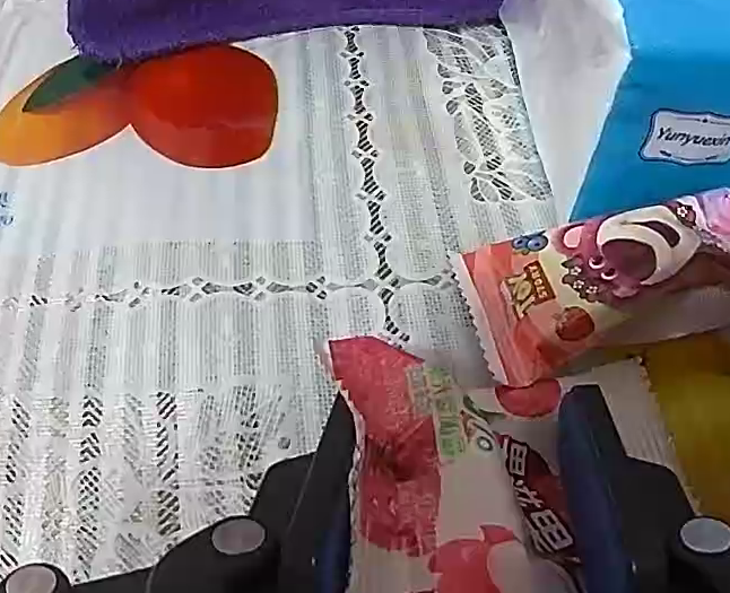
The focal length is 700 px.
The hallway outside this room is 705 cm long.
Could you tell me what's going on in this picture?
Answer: A black gripper is closing around pink and white snack wrapping on a white lacy cloth, with another colourful packet, a blue package and some purple fabric nearby.
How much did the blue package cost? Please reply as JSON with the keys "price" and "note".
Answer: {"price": null, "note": "The photo doesn't show what the blue package cost, so I can't tell."}
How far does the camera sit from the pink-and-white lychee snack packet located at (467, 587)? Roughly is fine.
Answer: The depth is 0.09 m.
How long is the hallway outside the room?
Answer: 705 cm
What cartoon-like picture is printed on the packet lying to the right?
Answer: It shows a pinkish-purple bear's face with a pale muzzle.
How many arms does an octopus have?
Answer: An octopus has eight arms.
